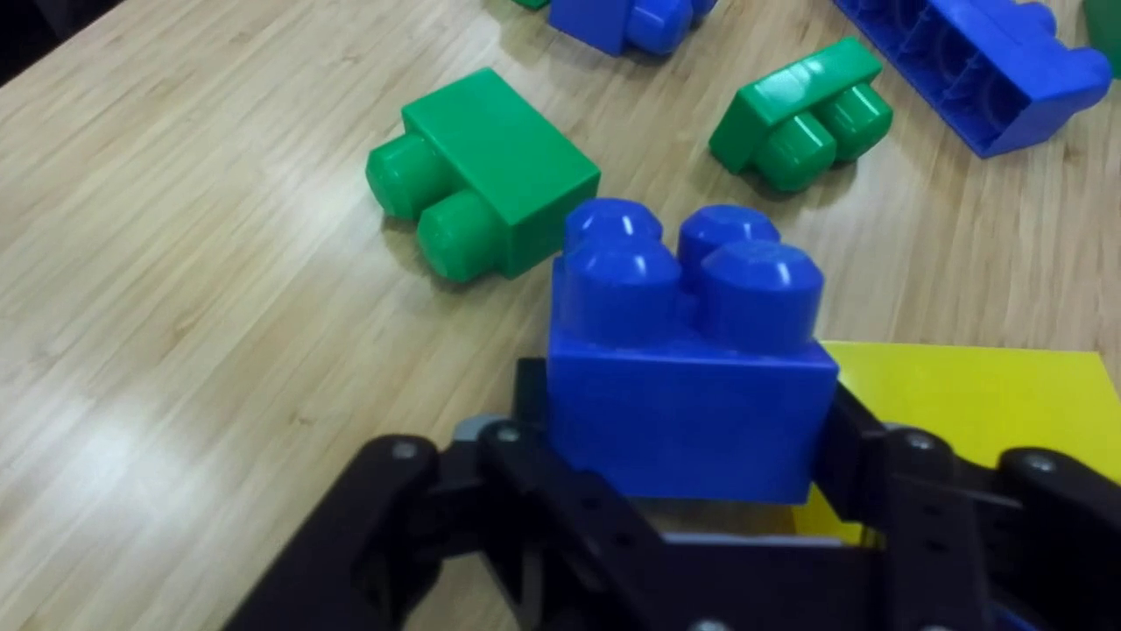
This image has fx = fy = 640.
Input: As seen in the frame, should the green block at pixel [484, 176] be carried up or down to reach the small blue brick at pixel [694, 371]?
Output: down
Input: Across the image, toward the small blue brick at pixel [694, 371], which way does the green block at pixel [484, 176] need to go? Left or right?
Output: right
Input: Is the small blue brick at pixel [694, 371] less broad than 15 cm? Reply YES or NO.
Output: YES
